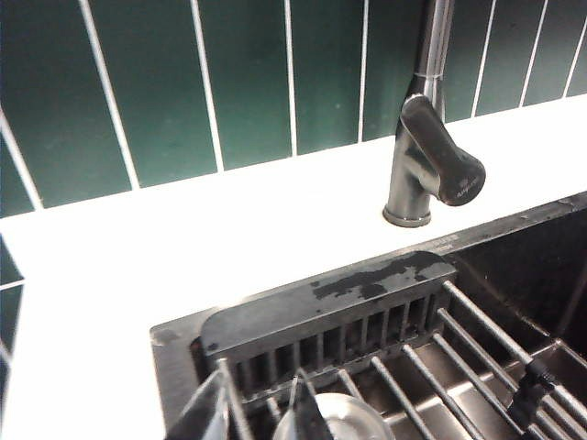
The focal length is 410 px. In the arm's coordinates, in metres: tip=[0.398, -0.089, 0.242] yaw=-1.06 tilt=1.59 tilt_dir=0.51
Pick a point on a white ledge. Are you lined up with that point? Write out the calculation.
White ledge: pixel (184, 237)
Where the gripper would land if lowered vertically: below the picture
Offset right in the picture: about -0.118 m
Offset up in the picture: about 0.284 m
Picture right, in the arm's axes = (cos(yaw), sin(yaw)) = (cos(-1.06), sin(-1.06)) = (0.489, -0.872)
Picture up, in the arm's axes = (-sin(yaw), cos(yaw)) = (0.872, 0.489)
Move = offset right * picture right + offset up * picture up = -0.118 * (0.489, -0.872) + 0.284 * (0.872, 0.489) = (0.190, 0.242) m
Goal = tip + move = (0.398, -0.089) + (0.190, 0.242) = (0.588, 0.153) m
Distance to move = sqrt(0.190^2 + 0.242^2) = 0.308 m
Lined up (within 0.02 m)? 0.308 >= 0.02, so no
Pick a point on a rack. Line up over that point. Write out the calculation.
Rack: pixel (451, 353)
Where the gripper would land if lowered vertically: below the picture
Offset right in the picture: about 0.119 m
Offset up in the picture: about 0.198 m
Picture right, in the arm's axes = (cos(yaw), sin(yaw)) = (cos(-1.06), sin(-1.06)) = (0.489, -0.872)
Picture up, in the arm's axes = (-sin(yaw), cos(yaw)) = (0.872, 0.489)
Move = offset right * picture right + offset up * picture up = 0.119 * (0.489, -0.872) + 0.198 * (0.872, 0.489) = (0.231, -0.007) m
Goal = tip + move = (0.398, -0.089) + (0.231, -0.007) = (0.629, -0.096) m
Distance to move = sqrt(0.231^2 + (-0.007)^2) = 0.231 m
Already lined up (within 0.02 m)? 0.231 >= 0.02, so no
